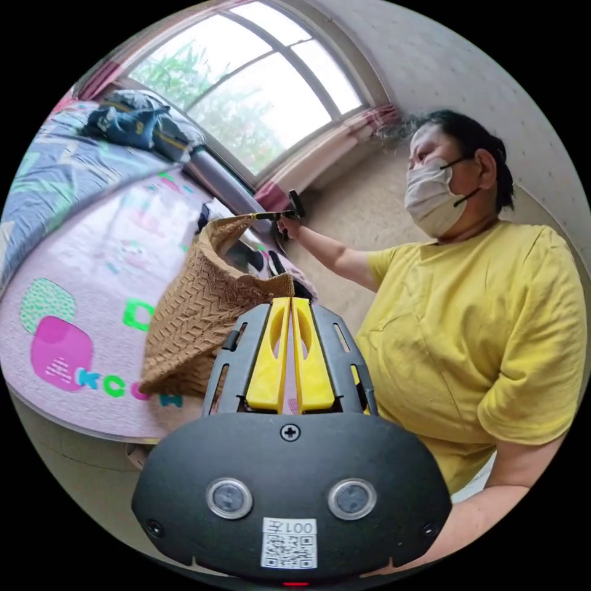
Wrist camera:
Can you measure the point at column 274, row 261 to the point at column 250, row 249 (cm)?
Best guess: 19.2 cm.
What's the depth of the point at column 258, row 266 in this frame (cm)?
It's 91.1 cm away.
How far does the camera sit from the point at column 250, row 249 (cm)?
Roughly 84.8 cm.
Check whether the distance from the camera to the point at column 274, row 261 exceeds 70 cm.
Yes
